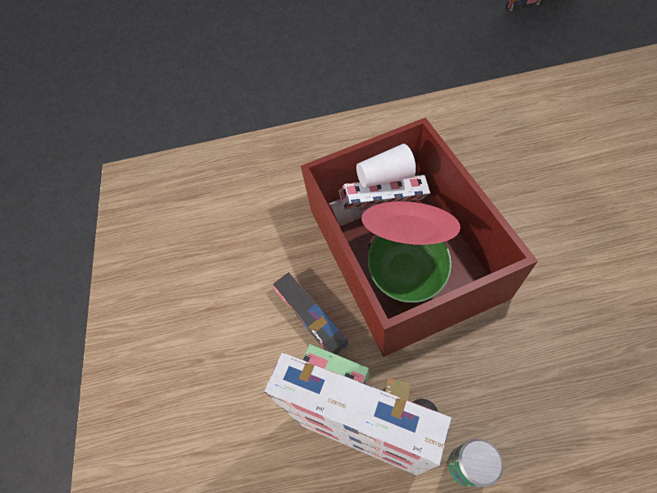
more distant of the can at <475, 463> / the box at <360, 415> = the can
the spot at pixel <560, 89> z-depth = 1.184 m
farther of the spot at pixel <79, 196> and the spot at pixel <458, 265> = the spot at pixel <79, 196>
